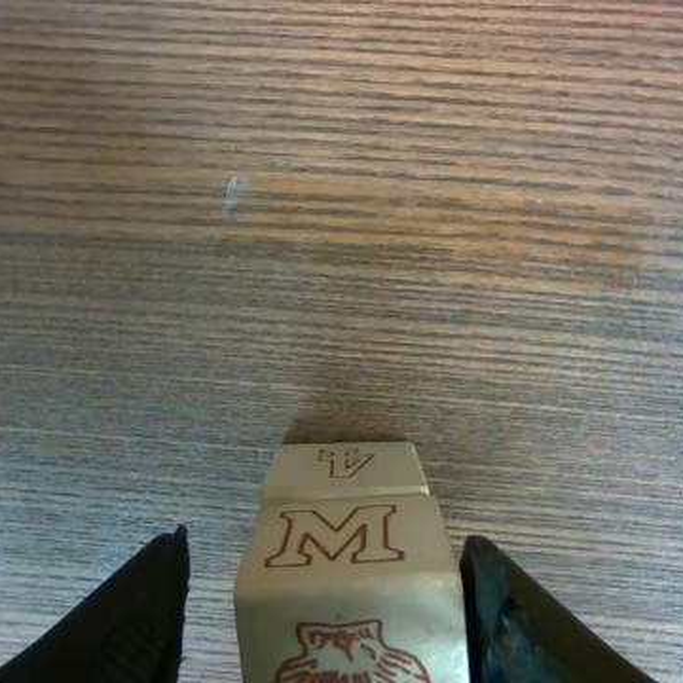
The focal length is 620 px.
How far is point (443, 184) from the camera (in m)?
0.131
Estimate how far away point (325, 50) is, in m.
0.128
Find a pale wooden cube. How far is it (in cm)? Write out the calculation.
Position in the image: (348, 585)
Endpoints: (236, 589), (461, 589)
Size in pixels = 461 - 236 = 225 px
Actual size ~ 2.8 cm
Distance = focal length * actual size / size in pixels = 620 * 2.8 / 225 = 7.7 cm
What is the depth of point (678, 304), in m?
0.131
